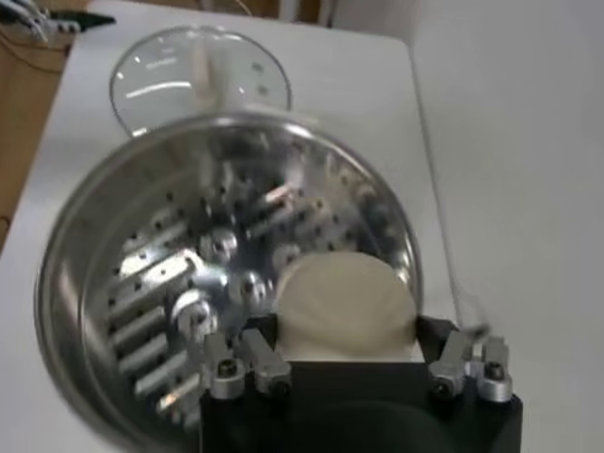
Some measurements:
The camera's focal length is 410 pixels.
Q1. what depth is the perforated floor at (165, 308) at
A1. 37.2 cm

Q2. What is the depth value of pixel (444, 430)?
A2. 12.7 cm

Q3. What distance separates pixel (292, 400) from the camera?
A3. 14.3 cm

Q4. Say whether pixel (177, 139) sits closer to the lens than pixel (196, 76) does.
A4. yes

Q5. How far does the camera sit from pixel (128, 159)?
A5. 36.0 cm

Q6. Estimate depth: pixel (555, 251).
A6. 37.5 cm

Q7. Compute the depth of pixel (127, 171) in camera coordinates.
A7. 37.2 cm

